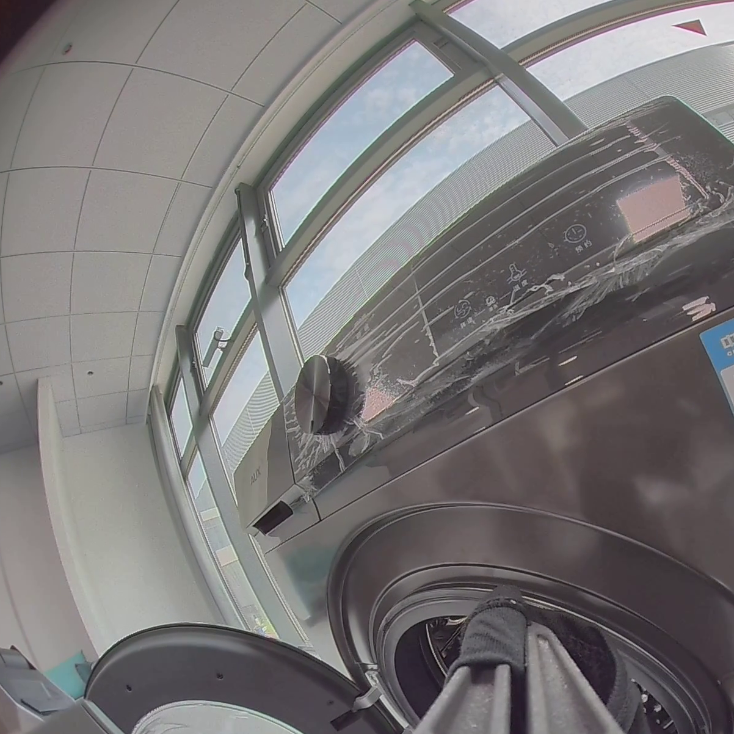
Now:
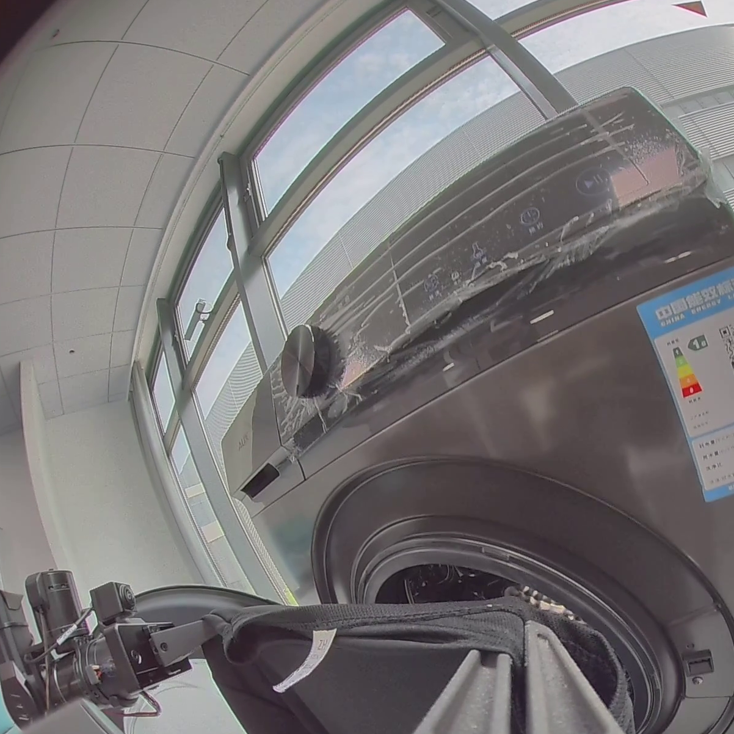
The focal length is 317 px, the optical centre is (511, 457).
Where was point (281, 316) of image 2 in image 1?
[298, 345]
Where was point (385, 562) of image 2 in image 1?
[407, 611]
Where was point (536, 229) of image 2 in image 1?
[583, 248]
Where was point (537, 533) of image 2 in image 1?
[582, 586]
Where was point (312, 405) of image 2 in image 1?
[328, 442]
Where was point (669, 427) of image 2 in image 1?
out of view
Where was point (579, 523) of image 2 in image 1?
[631, 576]
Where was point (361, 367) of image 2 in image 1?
[382, 402]
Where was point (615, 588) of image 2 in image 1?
[667, 642]
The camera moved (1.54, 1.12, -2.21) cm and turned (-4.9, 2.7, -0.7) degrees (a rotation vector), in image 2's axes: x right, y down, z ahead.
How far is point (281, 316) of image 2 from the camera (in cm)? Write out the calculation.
In image 1: (298, 345)
Lens distortion: too large to triangulate
Estimated depth: about 128.7 cm
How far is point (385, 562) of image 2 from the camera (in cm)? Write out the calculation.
In image 1: (407, 611)
Lens distortion: too large to triangulate
Estimated depth: about 27.1 cm
